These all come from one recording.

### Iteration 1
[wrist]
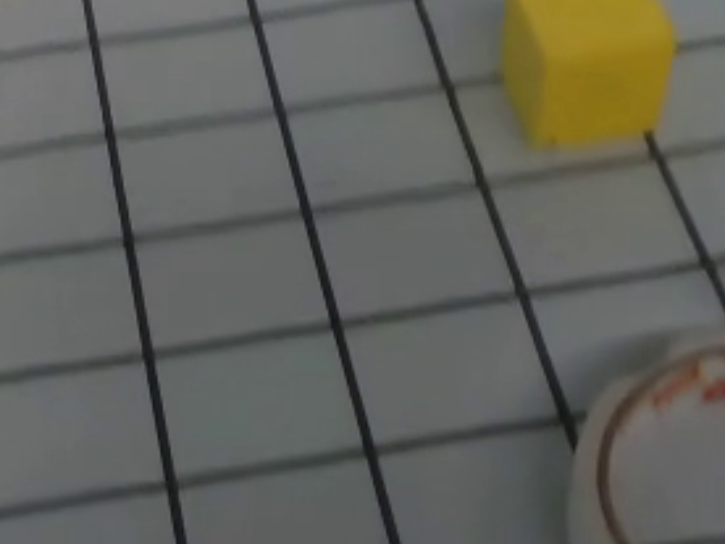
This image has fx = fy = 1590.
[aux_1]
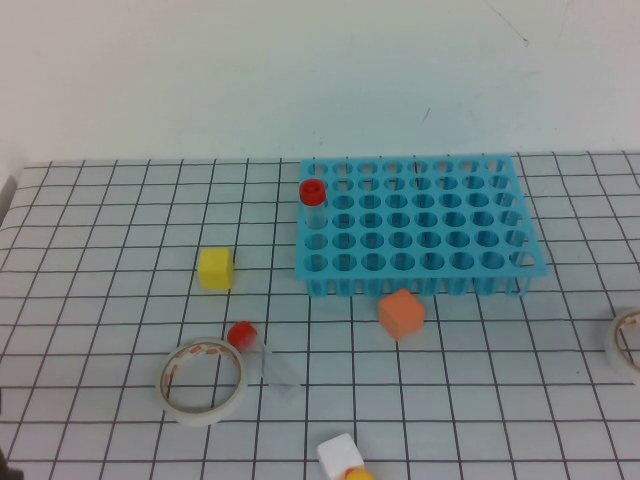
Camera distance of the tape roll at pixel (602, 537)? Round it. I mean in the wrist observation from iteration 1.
~36 centimetres
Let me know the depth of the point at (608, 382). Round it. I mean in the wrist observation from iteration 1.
~42 centimetres

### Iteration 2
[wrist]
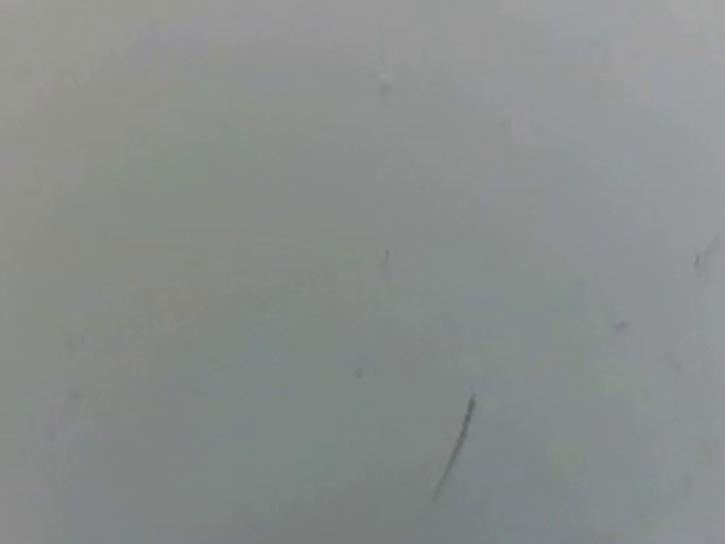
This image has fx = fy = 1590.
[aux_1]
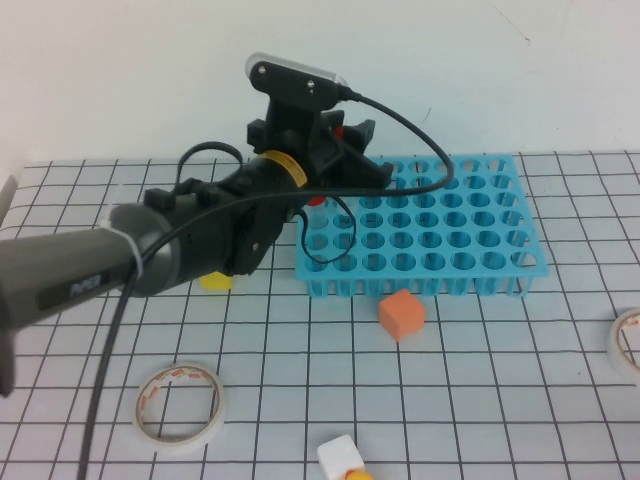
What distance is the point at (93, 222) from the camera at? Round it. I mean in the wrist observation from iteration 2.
~28 centimetres
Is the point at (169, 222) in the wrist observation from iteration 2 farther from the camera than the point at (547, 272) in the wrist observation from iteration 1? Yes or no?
no

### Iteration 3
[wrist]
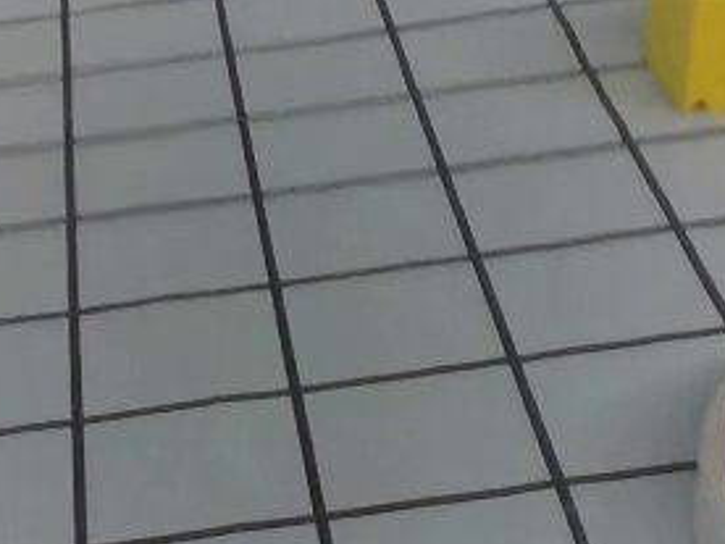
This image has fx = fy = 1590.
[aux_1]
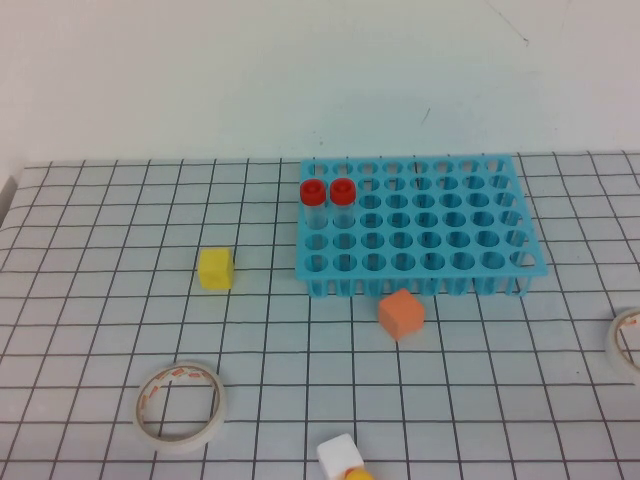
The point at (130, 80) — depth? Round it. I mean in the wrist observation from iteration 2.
~27 centimetres
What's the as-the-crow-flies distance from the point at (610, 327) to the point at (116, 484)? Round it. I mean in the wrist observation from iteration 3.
~12 centimetres
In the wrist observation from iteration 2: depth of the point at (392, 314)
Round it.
~32 centimetres
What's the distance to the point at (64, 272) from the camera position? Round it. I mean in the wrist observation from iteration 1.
~44 centimetres
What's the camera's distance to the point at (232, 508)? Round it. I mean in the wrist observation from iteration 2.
~32 centimetres
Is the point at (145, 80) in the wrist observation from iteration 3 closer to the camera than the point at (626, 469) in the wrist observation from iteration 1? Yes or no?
no
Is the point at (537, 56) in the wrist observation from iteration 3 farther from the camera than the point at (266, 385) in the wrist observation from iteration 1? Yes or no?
yes
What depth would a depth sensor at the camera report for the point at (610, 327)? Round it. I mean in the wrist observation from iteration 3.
~38 centimetres
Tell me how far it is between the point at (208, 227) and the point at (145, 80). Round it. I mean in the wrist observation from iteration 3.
~9 centimetres
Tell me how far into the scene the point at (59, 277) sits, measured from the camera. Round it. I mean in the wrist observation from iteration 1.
~44 centimetres
